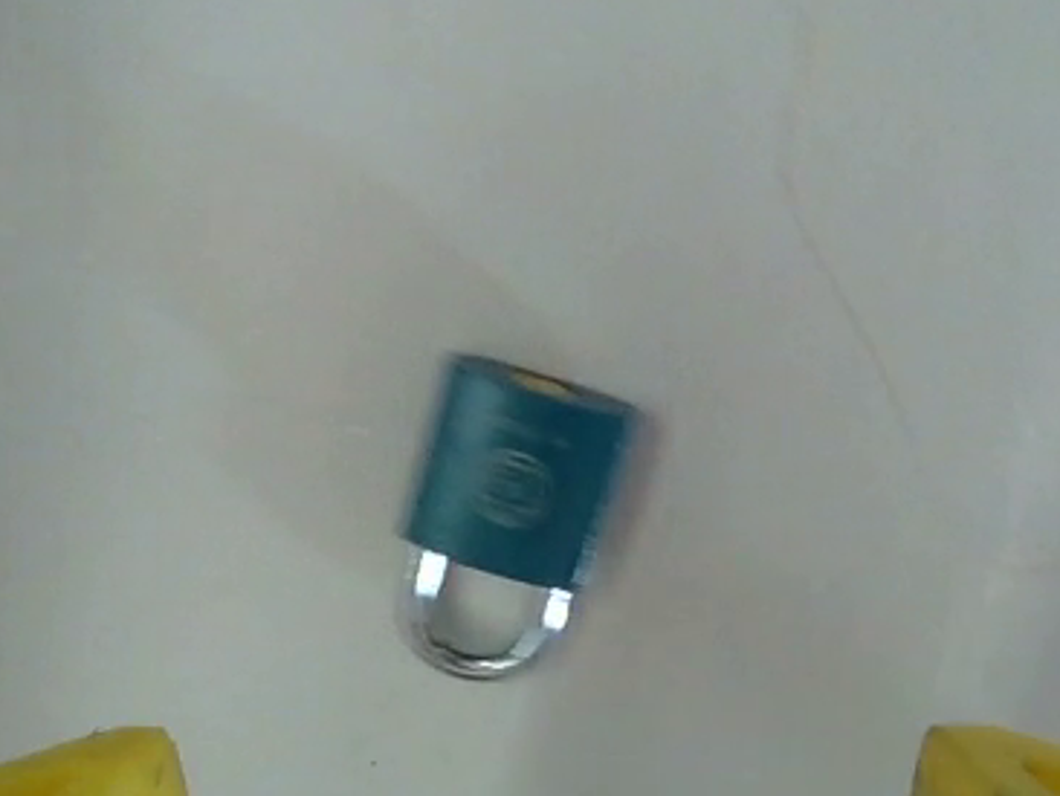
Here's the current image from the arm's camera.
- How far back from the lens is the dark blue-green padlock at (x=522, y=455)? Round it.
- About 14 cm
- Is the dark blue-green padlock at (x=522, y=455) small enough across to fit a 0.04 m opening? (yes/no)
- Yes
